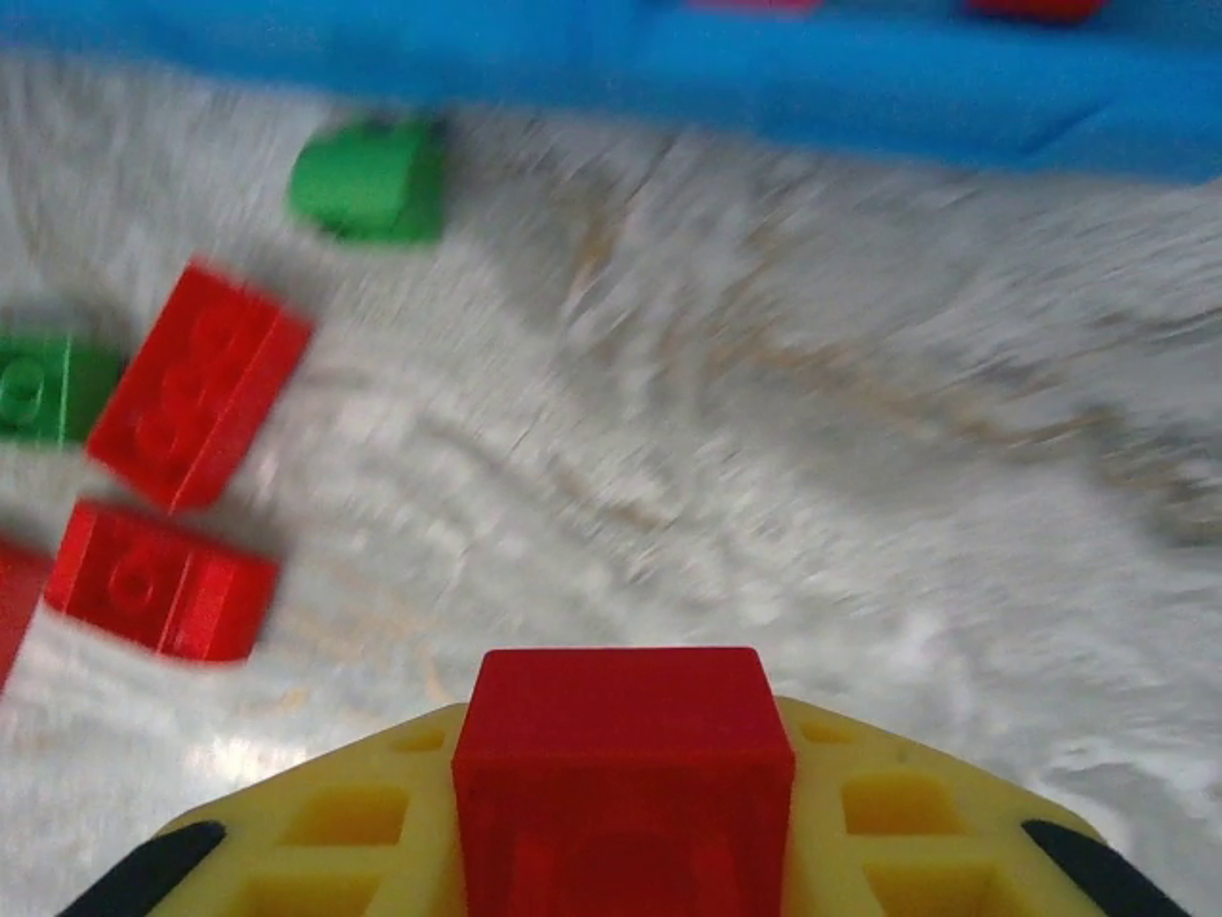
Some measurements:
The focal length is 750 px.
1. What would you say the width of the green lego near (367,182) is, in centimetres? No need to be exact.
4 cm or so.
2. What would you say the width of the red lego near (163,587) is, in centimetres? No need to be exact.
3 cm or so.
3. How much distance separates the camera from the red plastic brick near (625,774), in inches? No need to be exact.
3 in from the camera.
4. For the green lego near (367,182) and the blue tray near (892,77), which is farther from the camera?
The green lego, by depth.
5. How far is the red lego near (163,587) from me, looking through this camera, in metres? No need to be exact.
Maybe 0.21 m.
